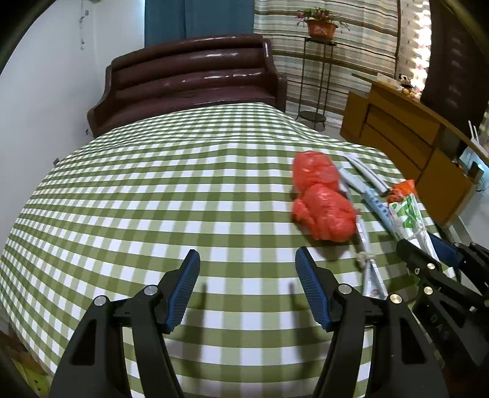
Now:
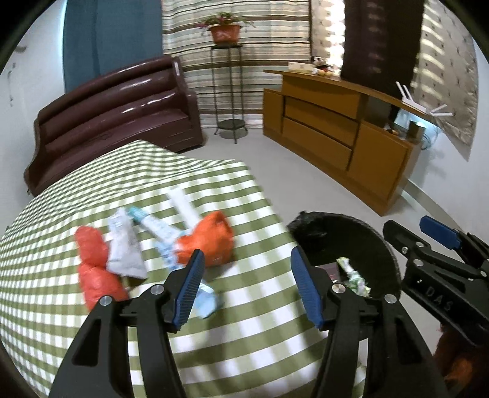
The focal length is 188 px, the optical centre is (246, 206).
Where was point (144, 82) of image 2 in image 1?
[232, 55]
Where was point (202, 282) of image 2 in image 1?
[398, 225]
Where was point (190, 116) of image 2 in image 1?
[277, 98]
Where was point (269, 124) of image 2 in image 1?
[349, 126]
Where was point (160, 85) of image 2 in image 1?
[248, 61]
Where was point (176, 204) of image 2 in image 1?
[359, 165]
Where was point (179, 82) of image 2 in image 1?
[268, 64]
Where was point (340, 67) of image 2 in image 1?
[421, 90]
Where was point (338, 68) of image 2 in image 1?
[419, 91]
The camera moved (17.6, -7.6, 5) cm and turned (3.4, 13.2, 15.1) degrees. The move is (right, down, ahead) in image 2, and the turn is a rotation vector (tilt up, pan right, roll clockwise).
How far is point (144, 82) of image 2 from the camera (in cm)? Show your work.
Same point in image 1: (232, 55)
Lens distortion: too large to triangulate
Depth ≈ 144.0 cm
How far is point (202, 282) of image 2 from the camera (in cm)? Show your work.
Same point in image 1: (398, 225)
Lens distortion: too large to triangulate
Depth ≈ 15.4 cm
